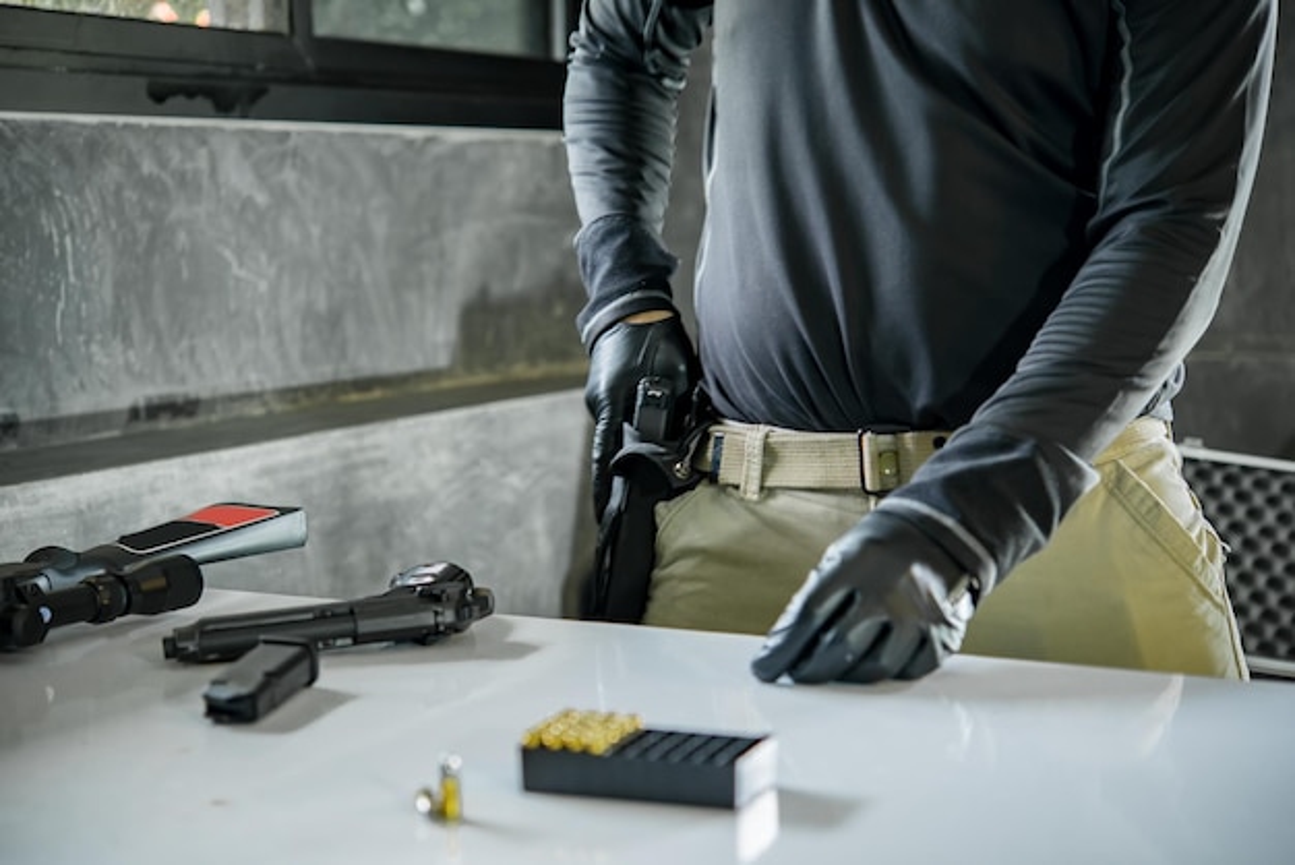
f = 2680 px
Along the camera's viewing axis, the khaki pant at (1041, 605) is 1.857 m out.
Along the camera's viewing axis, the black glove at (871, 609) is 1.532 m out.
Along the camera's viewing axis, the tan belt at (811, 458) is 1.909 m out.
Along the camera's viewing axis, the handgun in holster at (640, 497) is 1.991 m out.
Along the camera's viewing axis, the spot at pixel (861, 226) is 1.881 m out.
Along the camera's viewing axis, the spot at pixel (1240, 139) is 1.730 m out.
